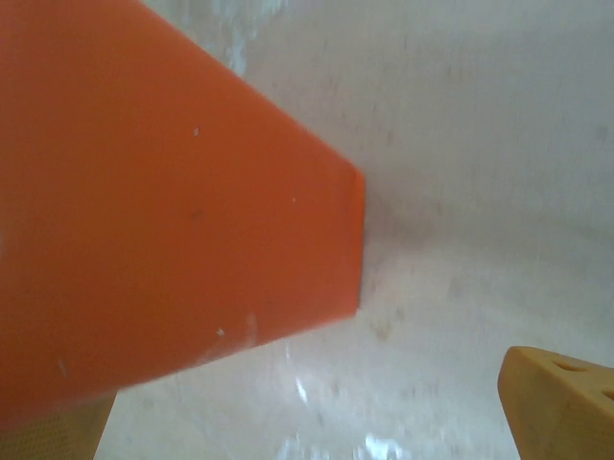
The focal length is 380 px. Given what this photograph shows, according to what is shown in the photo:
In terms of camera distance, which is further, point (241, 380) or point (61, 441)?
point (241, 380)

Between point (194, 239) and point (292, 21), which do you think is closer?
point (194, 239)

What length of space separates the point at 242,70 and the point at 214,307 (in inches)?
6.27

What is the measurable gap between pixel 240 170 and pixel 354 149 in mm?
94

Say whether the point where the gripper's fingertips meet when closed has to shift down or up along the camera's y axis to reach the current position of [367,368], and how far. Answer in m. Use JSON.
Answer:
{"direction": "down", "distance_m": 0.030}

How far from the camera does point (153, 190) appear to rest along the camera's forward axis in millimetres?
70

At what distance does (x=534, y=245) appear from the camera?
0.142 m

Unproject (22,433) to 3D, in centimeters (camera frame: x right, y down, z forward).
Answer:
(-5.0, 3.6, 6.6)

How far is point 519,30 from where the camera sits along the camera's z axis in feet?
0.480

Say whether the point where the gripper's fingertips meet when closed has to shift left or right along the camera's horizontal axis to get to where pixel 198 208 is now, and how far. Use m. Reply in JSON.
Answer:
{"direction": "left", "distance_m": 0.023}

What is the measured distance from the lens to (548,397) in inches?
3.02

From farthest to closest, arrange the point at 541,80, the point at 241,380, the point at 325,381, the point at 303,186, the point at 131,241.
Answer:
the point at 241,380 → the point at 325,381 → the point at 541,80 → the point at 303,186 → the point at 131,241

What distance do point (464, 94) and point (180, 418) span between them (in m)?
0.226

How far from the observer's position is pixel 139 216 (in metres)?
0.068

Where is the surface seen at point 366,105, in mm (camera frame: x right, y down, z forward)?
(28, -56, 174)

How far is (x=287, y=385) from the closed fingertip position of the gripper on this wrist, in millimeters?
105

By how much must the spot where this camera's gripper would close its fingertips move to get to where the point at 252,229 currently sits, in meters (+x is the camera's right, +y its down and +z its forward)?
(-0.014, -0.033, 0.004)

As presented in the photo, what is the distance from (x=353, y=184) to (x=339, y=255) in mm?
32

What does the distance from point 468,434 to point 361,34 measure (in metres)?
0.179

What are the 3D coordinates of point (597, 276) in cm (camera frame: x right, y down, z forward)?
(10.4, 1.7, 13.3)

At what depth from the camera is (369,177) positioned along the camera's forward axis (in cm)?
17.2

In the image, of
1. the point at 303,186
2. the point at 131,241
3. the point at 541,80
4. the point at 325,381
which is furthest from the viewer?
the point at 325,381

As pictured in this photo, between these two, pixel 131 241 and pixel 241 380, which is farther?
pixel 241 380

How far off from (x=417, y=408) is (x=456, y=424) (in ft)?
0.051

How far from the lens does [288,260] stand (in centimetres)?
11.5

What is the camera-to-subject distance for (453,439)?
153 millimetres

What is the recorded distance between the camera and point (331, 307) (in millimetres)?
148
